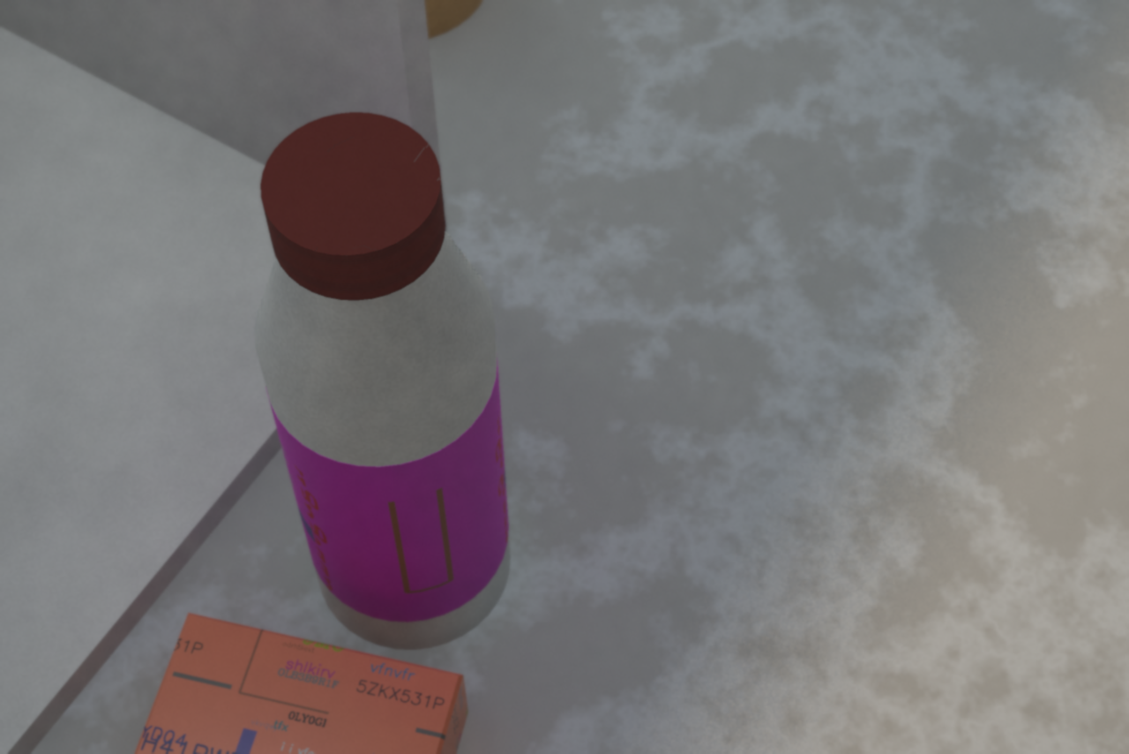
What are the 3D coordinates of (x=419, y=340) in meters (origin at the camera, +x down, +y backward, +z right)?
(-0.006, -0.325, -0.025)

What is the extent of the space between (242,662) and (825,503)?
0.139 metres

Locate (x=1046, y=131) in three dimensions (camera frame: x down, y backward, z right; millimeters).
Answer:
(-65, -494, 128)

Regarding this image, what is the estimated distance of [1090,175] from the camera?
1.596 feet

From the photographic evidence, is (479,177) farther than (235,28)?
Yes

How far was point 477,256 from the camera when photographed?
474 mm

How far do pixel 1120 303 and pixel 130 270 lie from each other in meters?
0.246

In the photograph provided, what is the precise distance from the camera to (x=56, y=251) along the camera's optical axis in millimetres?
464

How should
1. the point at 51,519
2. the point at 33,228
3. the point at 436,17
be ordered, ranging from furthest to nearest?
the point at 436,17 → the point at 33,228 → the point at 51,519

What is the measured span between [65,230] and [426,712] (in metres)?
0.165

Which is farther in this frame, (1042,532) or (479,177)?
(479,177)

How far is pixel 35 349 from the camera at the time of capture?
44.9 centimetres

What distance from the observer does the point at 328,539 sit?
0.380 m

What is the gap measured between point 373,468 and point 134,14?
0.168 metres

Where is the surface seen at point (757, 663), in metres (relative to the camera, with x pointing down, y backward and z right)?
(0.064, -0.414, 0.043)

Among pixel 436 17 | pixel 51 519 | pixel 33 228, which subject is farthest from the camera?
pixel 436 17

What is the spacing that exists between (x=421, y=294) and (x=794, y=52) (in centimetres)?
22.1

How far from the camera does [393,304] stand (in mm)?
318

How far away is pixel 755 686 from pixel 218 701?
4.59 inches

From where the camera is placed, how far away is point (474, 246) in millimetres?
475

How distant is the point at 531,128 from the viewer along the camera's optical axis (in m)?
0.496

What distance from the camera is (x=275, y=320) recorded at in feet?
1.082
